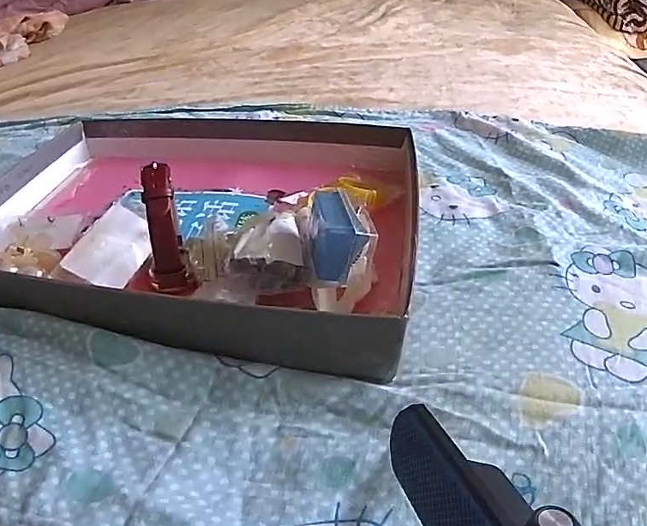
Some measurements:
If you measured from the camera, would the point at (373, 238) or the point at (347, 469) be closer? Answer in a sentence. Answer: In the comparison between the point at (373, 238) and the point at (347, 469), the closer to the camera is the point at (347, 469).
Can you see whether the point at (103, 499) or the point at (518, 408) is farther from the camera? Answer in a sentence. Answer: Of the point at (103, 499) and the point at (518, 408), the one with the larger depth is the point at (518, 408).
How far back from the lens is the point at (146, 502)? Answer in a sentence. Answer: The range from the camera to the point at (146, 502) is 197 mm.
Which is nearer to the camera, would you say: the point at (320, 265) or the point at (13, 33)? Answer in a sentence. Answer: Looking at the point at (320, 265) and the point at (13, 33), what sits nearer the lens is the point at (320, 265).
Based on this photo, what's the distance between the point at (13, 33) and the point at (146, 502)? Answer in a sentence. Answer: As the crow flies, the point at (13, 33) to the point at (146, 502) is 1242 mm.
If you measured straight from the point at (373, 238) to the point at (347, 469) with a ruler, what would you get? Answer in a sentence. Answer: The point at (373, 238) and the point at (347, 469) sit about 106 mm from each other.
